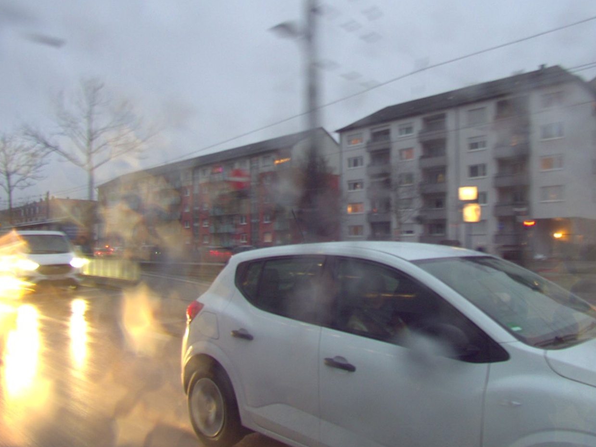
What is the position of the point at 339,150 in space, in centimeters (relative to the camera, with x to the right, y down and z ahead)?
(623, -1043, 7077)

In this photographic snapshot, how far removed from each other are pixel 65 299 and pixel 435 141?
4038 cm

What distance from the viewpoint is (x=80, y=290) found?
1677 cm

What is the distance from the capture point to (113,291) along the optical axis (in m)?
16.4

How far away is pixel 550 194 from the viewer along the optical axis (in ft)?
131

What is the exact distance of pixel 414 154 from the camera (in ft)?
165

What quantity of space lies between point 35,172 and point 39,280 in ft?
61.3

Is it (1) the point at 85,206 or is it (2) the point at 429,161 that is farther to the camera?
(2) the point at 429,161

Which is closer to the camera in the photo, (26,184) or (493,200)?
(26,184)

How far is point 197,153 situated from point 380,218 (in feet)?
136

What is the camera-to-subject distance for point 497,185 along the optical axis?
4283 centimetres

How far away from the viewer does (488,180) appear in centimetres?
4414

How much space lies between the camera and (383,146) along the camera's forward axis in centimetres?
5267

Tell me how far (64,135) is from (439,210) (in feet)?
123

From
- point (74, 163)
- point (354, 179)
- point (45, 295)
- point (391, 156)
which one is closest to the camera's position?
point (45, 295)

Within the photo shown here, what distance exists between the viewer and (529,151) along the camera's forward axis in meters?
41.1

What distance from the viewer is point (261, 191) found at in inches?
518

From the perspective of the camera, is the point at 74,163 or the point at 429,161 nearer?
the point at 74,163

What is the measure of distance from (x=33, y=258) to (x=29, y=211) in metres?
57.4

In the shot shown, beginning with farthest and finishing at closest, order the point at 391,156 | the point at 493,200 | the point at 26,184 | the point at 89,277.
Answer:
the point at 391,156 → the point at 493,200 → the point at 26,184 → the point at 89,277

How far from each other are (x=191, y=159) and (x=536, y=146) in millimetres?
37131

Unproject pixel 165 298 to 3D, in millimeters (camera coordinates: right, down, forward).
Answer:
(-3818, 2113, 14325)

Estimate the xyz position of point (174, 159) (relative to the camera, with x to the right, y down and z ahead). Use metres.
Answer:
(-3.15, -1.59, 12.87)
